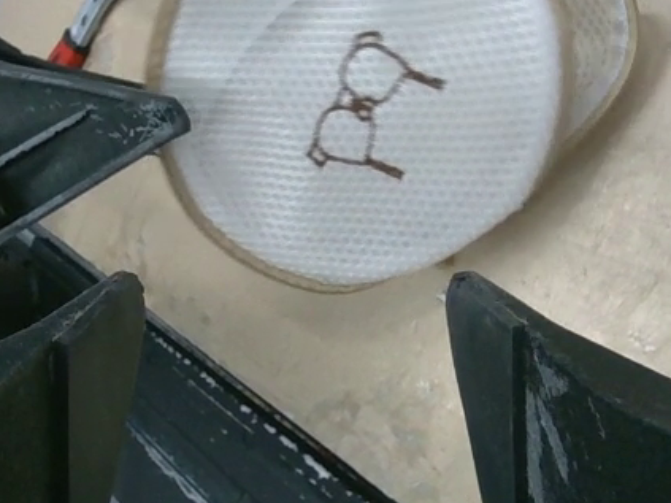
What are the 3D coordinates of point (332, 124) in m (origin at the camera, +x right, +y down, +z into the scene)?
(-0.001, -0.048, 0.258)

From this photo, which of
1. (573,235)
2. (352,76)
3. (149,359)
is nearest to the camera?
(352,76)

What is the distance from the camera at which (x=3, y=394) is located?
8.2cm

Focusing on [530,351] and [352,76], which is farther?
[352,76]

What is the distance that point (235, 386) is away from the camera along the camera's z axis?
39.8 centimetres

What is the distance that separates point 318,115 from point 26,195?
109 millimetres

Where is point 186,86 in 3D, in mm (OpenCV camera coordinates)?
(-56, -62, 254)

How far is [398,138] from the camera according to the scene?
261 millimetres

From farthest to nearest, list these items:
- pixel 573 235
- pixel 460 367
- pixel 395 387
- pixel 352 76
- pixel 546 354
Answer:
1. pixel 395 387
2. pixel 573 235
3. pixel 352 76
4. pixel 460 367
5. pixel 546 354

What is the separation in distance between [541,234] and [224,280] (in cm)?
19.6

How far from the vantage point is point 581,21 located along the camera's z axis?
0.902 feet

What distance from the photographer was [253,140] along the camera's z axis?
26.2 cm

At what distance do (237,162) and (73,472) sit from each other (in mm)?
175

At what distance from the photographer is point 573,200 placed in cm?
28.4

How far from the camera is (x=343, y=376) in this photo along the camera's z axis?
13.83 inches

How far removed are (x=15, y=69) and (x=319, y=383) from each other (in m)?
0.213

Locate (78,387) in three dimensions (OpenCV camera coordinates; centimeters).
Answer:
(-4.0, 2.1, 10.6)

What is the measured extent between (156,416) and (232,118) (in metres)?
0.246

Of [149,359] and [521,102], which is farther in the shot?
[149,359]

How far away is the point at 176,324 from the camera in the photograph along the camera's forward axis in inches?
17.20

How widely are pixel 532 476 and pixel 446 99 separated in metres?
0.177

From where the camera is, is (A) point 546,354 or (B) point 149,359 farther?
(B) point 149,359

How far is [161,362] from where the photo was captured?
1.438 ft
